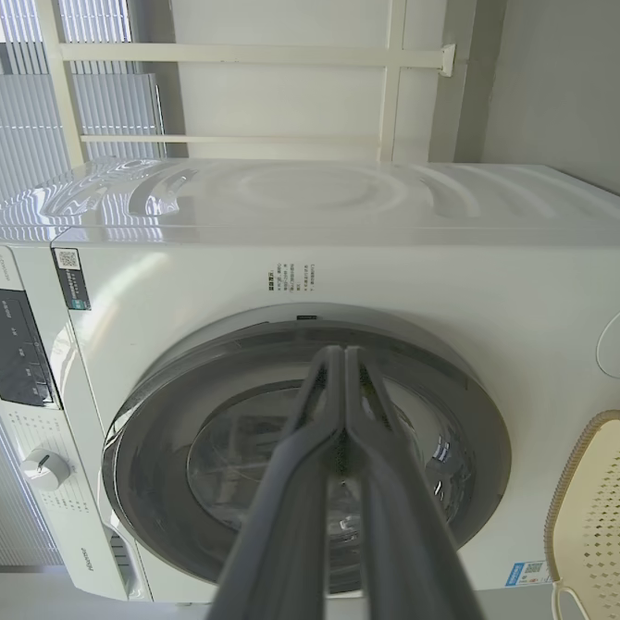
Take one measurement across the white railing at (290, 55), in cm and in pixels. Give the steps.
Physical span ≈ 88.1 cm
Edge pixels: (47, 60), (454, 52)
Apparent span = √((454 - 47)² + (60 - 52)²) = 407 px
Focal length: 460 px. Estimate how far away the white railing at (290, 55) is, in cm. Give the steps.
Depth = focal length · physical span / apparent span = 460 · 88.1 / 407 = 99.6 cm
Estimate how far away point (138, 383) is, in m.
0.451
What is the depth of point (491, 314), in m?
0.440
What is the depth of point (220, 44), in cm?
102.1
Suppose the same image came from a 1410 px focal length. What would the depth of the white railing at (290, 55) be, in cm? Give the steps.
Depth = focal length · physical span / apparent span = 1410 · 88.1 / 407 = 305.2 cm
